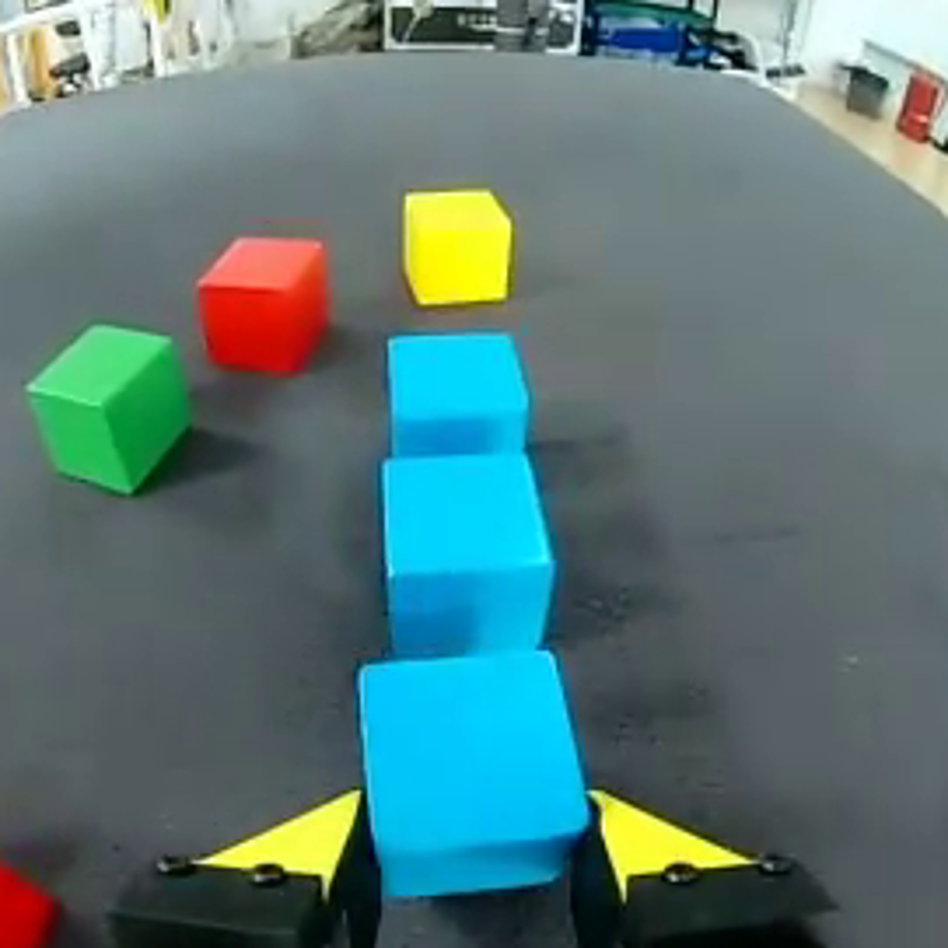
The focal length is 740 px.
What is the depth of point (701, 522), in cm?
17.9
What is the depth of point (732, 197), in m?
0.33
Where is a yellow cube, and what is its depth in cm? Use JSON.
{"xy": [453, 229], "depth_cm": 22.3}
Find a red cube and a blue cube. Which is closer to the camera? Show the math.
Red cube: pixel (264, 295), depth ≈ 19.3 cm
Blue cube: pixel (474, 788), depth ≈ 9.1 cm
Comparison: 9.1 < 19.3
Answer: blue cube
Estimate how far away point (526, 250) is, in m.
0.27
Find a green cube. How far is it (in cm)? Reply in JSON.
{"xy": [110, 404], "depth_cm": 15.7}
